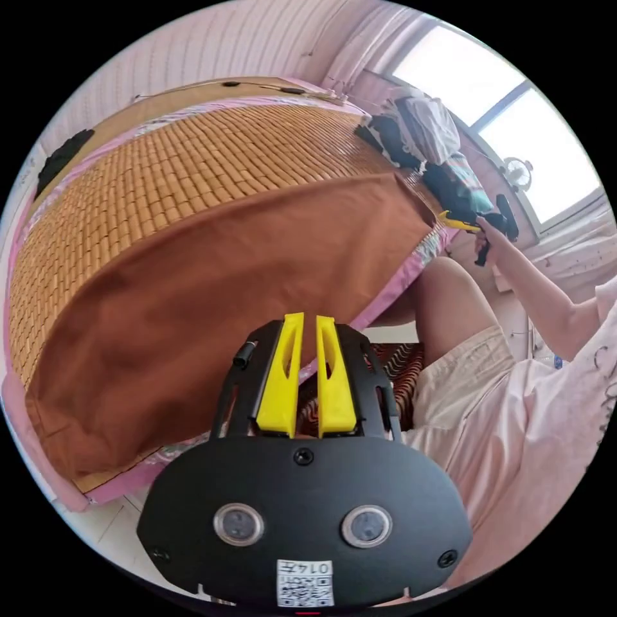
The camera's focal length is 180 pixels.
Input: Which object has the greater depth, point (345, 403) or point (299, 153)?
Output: Probably point (299, 153).
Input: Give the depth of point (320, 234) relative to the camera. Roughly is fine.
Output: 30 centimeters or so.
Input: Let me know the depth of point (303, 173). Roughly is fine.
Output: It's about 36 centimeters away.
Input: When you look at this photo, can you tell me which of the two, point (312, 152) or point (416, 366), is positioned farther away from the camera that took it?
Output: It would be point (312, 152).
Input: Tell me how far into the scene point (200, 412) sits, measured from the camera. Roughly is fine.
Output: About 19 centimeters from the camera.
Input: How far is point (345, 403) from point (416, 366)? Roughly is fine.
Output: That's roughly 35 centimeters.
